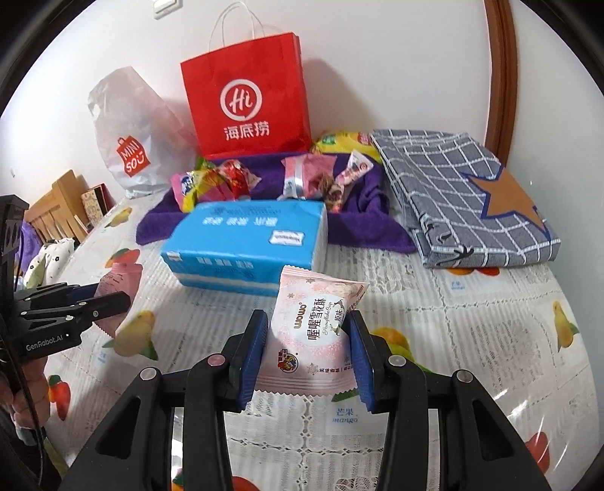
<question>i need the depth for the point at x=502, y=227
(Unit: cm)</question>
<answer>23.5 centimeters.</answer>
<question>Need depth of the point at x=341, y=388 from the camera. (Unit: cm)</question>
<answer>9.6 centimeters.</answer>
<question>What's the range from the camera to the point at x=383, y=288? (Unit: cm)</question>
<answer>21.4 centimeters.</answer>
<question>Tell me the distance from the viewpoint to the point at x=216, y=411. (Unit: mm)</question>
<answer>55 millimeters.</answer>
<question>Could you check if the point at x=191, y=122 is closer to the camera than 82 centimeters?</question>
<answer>Yes.</answer>
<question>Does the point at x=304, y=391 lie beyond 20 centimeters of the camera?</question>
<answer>No.</answer>
